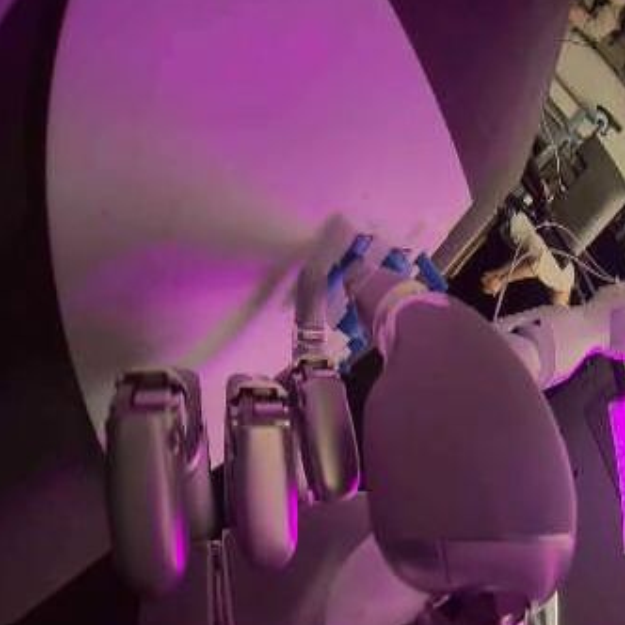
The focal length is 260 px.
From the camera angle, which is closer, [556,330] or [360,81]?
[360,81]

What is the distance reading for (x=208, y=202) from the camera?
72 mm

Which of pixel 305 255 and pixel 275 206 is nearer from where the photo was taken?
pixel 275 206

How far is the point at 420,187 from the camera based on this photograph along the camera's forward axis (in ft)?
0.519

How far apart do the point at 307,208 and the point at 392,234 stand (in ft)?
0.332

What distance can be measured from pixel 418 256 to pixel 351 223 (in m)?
0.159

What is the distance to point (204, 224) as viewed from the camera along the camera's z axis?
0.076 meters

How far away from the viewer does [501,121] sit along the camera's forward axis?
16.3cm

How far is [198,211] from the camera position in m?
0.072

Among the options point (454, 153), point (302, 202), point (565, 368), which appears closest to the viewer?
point (302, 202)

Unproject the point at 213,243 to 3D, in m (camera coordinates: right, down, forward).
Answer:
(-0.034, -0.019, 0.084)

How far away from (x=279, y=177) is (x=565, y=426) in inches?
118.49

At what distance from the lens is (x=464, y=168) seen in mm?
186

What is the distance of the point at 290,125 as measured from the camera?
71 mm

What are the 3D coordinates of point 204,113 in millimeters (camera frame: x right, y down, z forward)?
(-27, -39, 54)

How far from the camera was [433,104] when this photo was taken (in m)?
0.101

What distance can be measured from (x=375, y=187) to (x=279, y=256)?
0.058m

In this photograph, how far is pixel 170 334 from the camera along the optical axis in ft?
0.317

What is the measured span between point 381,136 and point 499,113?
148mm

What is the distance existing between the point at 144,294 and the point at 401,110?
11.4 centimetres

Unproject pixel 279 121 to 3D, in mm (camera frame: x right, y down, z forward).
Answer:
(-11, -45, 68)

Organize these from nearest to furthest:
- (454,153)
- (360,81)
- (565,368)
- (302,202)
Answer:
(360,81) < (302,202) < (454,153) < (565,368)

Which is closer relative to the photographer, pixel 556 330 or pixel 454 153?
pixel 454 153
